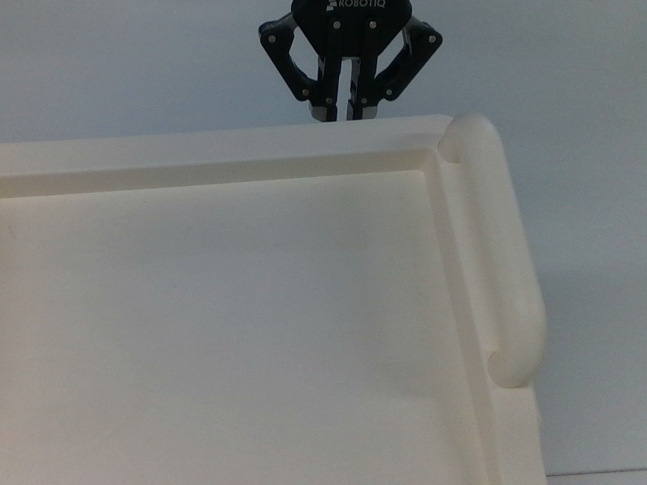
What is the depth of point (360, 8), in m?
0.498
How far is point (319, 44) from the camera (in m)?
0.507
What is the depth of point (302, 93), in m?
0.519
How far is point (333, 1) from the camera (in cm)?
49.5
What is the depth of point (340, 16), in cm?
49.9
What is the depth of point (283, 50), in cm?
50.6
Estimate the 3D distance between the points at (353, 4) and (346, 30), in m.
0.018
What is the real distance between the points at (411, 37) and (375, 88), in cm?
4.4
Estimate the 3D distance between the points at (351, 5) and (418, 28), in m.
0.054
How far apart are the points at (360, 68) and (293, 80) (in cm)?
4.8
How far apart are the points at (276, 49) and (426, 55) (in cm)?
10.7
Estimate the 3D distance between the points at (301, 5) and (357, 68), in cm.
6.3
